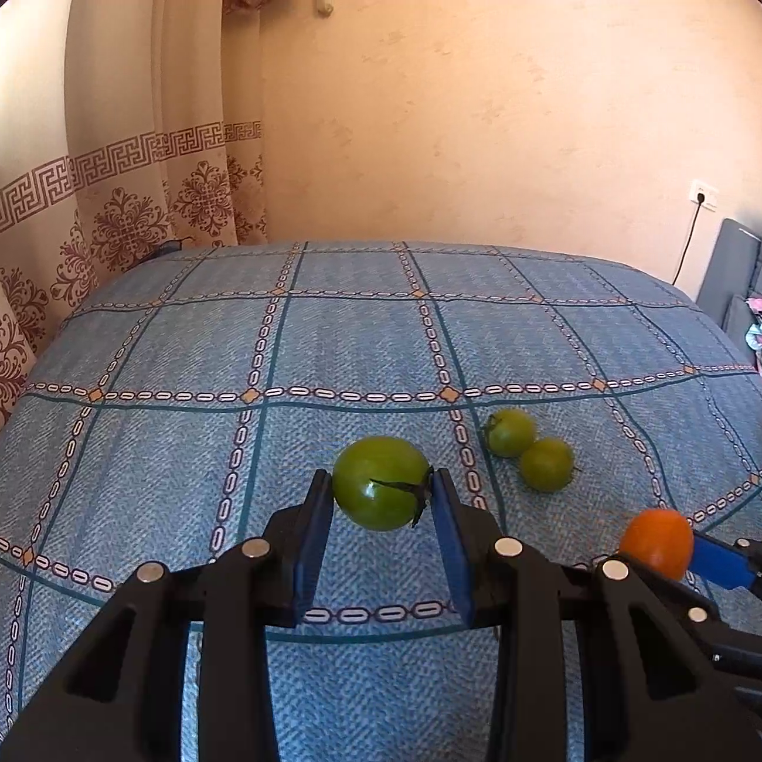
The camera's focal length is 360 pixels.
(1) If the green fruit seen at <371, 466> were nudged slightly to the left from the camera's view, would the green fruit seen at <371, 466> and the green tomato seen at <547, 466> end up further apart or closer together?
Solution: further apart
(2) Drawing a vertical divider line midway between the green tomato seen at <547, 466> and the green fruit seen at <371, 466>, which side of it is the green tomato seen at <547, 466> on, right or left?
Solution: right
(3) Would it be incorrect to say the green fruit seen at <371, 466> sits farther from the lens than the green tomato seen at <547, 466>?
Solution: yes
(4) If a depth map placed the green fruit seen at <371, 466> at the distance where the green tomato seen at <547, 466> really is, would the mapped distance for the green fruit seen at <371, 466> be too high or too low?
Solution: too high
